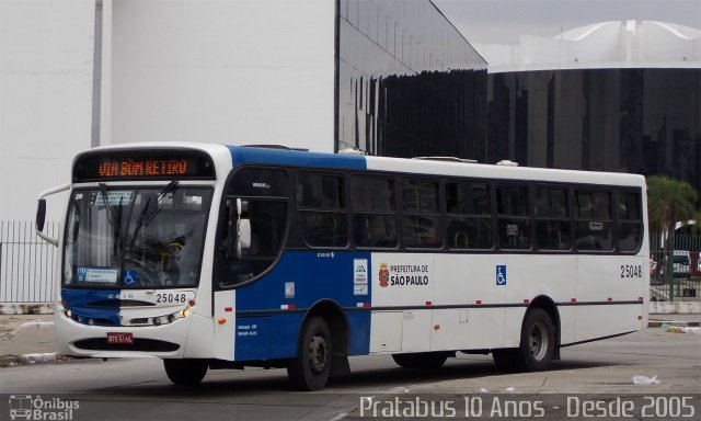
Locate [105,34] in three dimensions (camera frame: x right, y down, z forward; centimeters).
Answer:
(-678, -487, 3606)

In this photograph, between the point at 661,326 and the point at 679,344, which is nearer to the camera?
the point at 679,344

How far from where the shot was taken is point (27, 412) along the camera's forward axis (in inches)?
520

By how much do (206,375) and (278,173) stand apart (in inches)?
182

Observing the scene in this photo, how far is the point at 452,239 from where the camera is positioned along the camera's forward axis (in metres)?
18.2

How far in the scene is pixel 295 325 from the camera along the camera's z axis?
15516mm

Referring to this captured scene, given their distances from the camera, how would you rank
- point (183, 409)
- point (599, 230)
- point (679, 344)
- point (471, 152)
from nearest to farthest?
1. point (183, 409)
2. point (599, 230)
3. point (679, 344)
4. point (471, 152)

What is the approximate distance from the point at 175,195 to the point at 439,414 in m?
4.19

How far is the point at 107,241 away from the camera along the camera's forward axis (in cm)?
1493

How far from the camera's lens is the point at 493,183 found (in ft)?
62.4

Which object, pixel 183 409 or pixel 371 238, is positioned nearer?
pixel 183 409

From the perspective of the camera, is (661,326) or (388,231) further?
(661,326)

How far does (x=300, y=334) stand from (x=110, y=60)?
2245 cm

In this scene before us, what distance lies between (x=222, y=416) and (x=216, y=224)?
7.97ft

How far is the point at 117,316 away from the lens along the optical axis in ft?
47.8

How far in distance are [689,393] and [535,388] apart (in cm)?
175

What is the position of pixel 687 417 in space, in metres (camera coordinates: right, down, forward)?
(3.14, 1.92, 12.14)

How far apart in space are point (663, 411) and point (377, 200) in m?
5.68

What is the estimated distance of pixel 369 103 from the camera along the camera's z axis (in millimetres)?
40469

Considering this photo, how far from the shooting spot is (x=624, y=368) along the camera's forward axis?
1781cm

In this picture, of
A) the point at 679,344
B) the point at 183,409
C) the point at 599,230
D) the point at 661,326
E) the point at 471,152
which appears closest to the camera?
the point at 183,409

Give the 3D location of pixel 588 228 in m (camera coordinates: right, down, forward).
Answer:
(3.76, 0.29, 20.56)

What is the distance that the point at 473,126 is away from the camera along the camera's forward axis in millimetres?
64000
